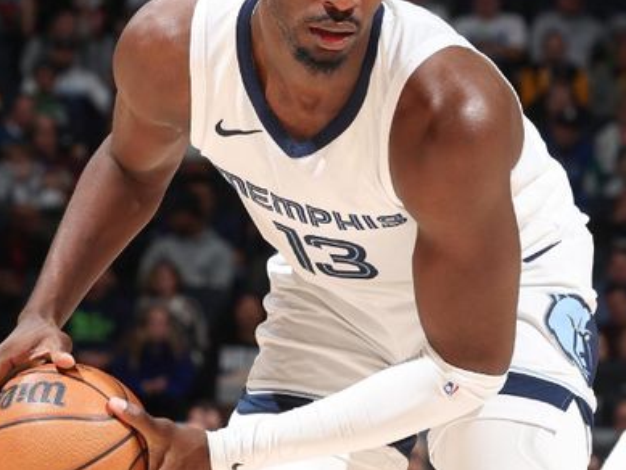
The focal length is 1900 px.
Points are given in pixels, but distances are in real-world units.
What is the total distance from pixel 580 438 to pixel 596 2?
919cm

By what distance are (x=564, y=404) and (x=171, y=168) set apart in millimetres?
1092

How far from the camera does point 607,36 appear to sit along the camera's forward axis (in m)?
12.5

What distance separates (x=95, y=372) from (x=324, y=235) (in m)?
0.58

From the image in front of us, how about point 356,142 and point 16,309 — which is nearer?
point 356,142

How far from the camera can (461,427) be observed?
4.01 meters

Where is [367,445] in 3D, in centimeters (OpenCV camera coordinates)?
(11, 42, 385)

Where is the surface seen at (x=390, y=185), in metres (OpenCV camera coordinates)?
(0.16, -0.10, 3.89)

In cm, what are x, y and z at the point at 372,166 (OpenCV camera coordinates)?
(12, -14, 388)

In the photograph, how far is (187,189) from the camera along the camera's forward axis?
446 inches

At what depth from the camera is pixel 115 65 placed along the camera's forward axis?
14.1ft

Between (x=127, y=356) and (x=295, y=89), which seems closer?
(x=295, y=89)

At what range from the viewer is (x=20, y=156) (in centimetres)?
1136

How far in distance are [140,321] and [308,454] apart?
6.88m

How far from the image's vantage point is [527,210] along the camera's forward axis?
4219mm

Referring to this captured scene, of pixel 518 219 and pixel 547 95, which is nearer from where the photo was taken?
pixel 518 219

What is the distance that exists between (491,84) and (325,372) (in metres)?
0.82

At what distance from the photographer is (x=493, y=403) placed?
3992 millimetres

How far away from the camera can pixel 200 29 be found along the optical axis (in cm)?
406

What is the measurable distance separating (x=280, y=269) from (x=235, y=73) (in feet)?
1.98

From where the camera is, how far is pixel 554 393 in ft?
13.3
